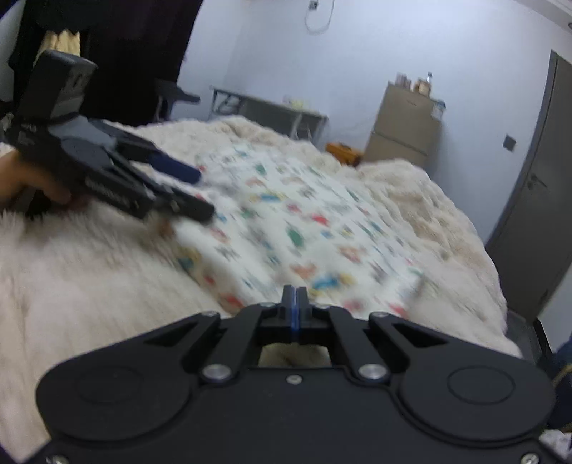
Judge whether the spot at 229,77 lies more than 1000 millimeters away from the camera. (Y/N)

Y

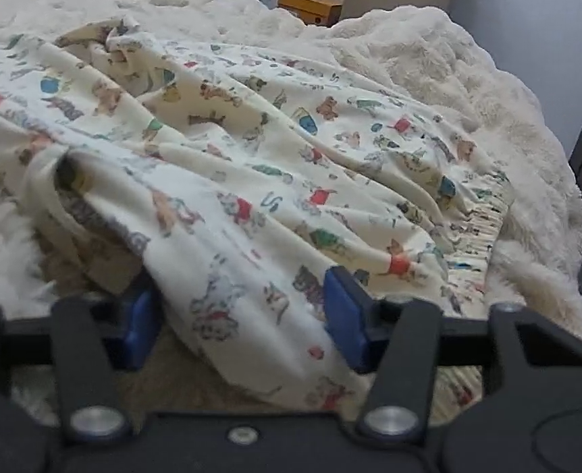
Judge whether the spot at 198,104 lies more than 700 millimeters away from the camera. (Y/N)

N

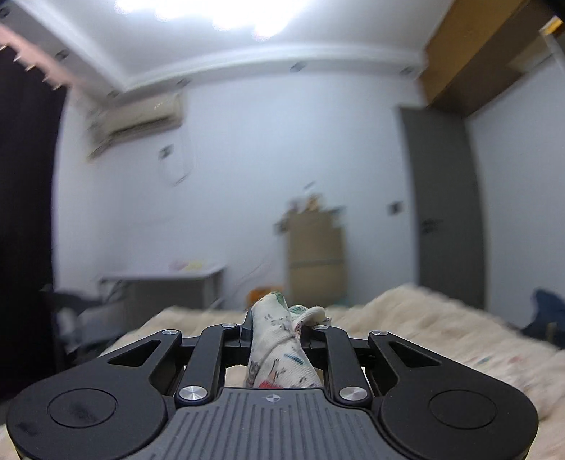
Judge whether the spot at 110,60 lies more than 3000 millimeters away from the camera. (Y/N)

N

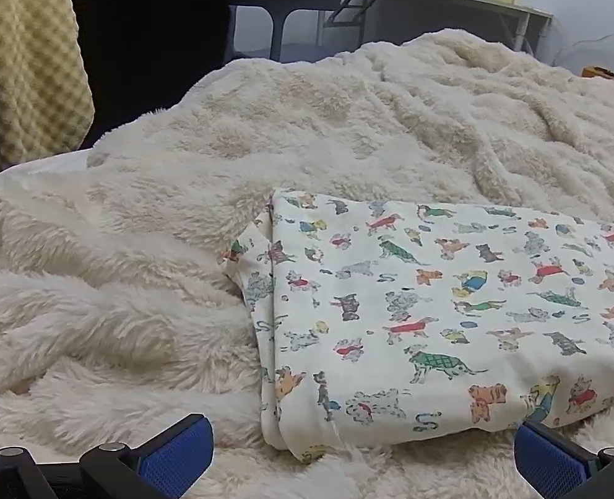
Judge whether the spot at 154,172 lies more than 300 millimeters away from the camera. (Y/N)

Y

